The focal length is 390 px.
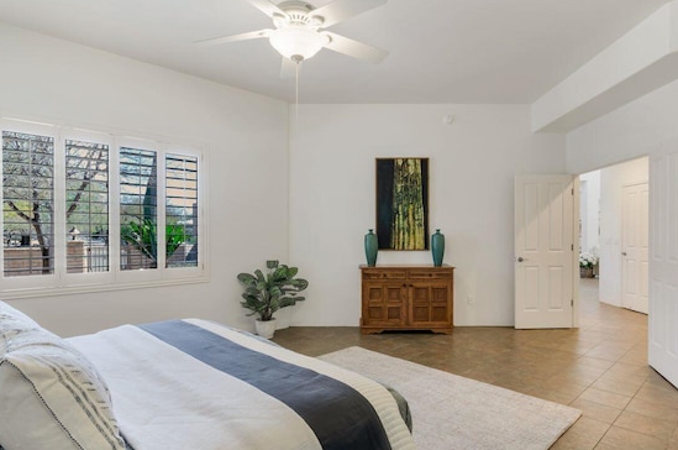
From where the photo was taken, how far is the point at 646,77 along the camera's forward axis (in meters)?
3.23

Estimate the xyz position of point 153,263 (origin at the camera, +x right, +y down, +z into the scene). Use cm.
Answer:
(-191, 41, 414)

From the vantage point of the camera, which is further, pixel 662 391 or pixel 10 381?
pixel 662 391

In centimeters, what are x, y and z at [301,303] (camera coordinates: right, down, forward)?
(-49, 106, 523)

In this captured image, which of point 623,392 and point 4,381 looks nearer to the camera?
point 4,381

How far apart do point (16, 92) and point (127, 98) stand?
0.84m

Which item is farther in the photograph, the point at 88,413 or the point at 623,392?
the point at 623,392

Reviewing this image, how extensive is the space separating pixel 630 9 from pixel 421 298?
11.0 feet

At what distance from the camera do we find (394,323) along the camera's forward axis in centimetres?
477

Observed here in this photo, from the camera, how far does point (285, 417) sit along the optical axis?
1.32 metres

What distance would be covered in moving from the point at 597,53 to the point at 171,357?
14.1 feet

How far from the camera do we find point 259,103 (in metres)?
5.00

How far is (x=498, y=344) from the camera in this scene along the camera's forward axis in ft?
14.0

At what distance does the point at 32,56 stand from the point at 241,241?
2.52 metres

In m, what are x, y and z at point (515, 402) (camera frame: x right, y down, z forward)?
(1.30, 1.31, 2.77)

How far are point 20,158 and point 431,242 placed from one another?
14.0ft

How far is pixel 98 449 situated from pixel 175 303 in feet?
11.0

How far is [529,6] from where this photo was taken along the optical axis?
2876 millimetres

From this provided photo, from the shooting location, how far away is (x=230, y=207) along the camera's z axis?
472 cm

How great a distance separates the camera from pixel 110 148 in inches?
152

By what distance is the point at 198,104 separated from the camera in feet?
14.7

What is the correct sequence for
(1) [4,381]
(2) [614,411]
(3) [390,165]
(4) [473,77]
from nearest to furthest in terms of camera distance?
(1) [4,381], (2) [614,411], (4) [473,77], (3) [390,165]

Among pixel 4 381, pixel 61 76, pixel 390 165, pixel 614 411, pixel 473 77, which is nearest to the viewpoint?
pixel 4 381
